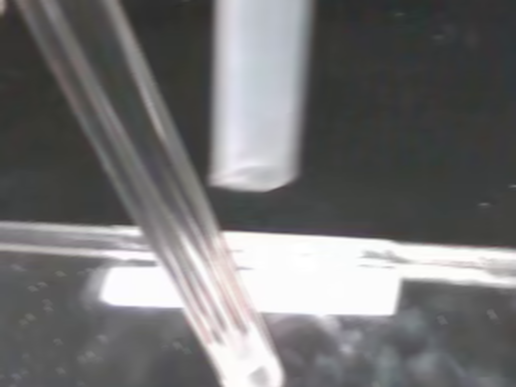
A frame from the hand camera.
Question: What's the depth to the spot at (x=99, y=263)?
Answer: That's 31.5 cm.

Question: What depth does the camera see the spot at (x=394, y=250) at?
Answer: Approximately 28.7 cm.

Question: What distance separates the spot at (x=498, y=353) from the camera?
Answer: 25.7 cm or so.

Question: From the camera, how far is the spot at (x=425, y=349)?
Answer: I'd estimate 26.3 cm.

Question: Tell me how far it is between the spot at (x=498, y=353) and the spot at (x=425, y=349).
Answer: Roughly 1.8 cm in a straight line.

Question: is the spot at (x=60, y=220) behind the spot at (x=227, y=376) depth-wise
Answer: yes

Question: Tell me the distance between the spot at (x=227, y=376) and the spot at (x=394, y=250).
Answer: Looks like 6.1 cm.

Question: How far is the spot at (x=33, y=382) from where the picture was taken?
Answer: Its depth is about 29.0 cm.

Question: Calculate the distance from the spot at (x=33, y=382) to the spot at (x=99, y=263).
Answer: Roughly 4.4 cm in a straight line.

